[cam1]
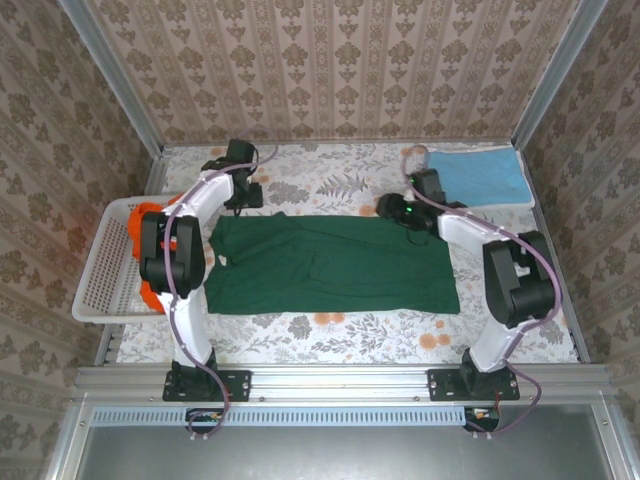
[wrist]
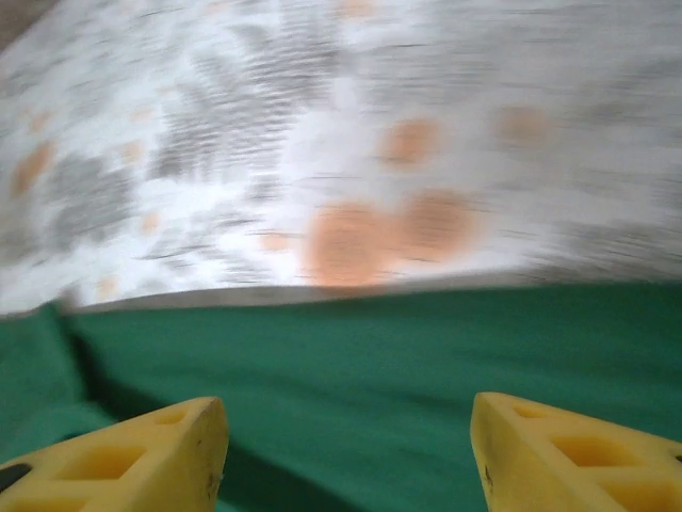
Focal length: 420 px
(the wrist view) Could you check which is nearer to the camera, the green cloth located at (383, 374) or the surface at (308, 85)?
the green cloth located at (383, 374)
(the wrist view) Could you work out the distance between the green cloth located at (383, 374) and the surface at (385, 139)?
10.2 cm
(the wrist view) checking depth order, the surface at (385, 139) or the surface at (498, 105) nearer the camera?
the surface at (498, 105)
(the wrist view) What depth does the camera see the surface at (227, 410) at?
21.6 cm
